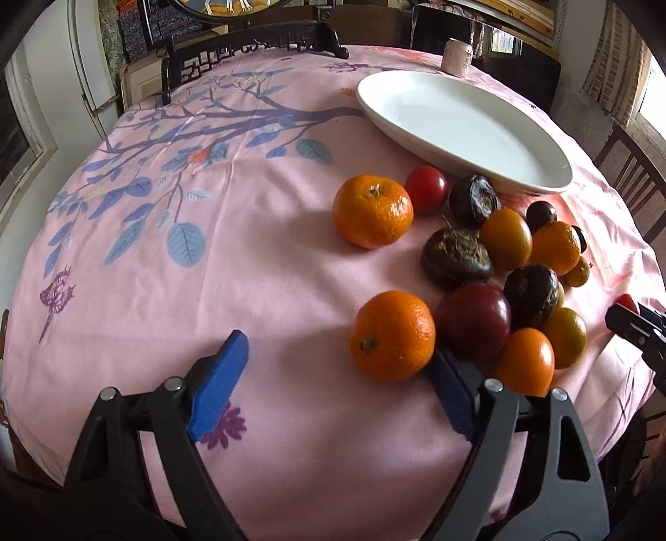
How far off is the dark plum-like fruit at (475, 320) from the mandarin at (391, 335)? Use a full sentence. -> From the mandarin at (391, 335) to the dark plum-like fruit at (475, 320) it is 3.8 centimeters.
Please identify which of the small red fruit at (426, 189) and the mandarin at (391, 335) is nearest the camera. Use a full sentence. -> Checking the small red fruit at (426, 189) against the mandarin at (391, 335), the one with less depth is the mandarin.
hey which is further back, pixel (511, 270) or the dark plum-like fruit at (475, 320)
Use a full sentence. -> Of pixel (511, 270) and the dark plum-like fruit at (475, 320), the more distant from the viewpoint is pixel (511, 270).
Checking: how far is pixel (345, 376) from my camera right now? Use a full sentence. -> Relative to the camera, pixel (345, 376) sits at a depth of 10.9 centimeters.
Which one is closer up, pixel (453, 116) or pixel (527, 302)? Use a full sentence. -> Of pixel (453, 116) and pixel (527, 302), nearest the camera position is pixel (527, 302).
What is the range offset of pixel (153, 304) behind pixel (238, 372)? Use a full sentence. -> Relative to the camera, pixel (153, 304) is deeper than pixel (238, 372) by 2.6 centimeters.
